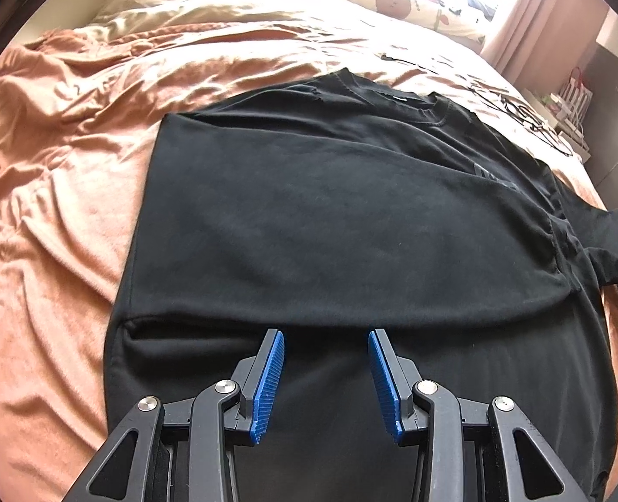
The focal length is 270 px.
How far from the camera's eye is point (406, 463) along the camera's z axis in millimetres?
117

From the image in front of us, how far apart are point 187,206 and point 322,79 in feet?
0.80

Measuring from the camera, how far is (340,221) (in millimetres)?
207

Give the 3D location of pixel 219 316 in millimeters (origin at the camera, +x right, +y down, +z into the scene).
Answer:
(-55, 39, 155)

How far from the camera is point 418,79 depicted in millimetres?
370

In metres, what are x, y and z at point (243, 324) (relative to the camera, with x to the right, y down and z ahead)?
(-0.040, 0.044, 0.155)

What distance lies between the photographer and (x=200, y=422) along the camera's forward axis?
0.208 ft

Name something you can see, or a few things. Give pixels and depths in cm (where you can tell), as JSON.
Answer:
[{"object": "orange blanket", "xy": [47, 224]}, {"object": "black shirt", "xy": [343, 234], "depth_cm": 20.1}]

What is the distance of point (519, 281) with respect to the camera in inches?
7.91

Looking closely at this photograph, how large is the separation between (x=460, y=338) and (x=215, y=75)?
0.42 m

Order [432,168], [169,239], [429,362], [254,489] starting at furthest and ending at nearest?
1. [432,168]
2. [169,239]
3. [429,362]
4. [254,489]

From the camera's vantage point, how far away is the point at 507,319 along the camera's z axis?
17.7 centimetres

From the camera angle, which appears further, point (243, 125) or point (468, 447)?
point (243, 125)

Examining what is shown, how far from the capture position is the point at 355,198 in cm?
22.3

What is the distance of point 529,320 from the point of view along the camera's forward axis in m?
0.18

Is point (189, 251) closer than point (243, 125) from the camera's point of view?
Yes

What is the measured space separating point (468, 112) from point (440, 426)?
419 mm

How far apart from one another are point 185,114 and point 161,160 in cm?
8.3
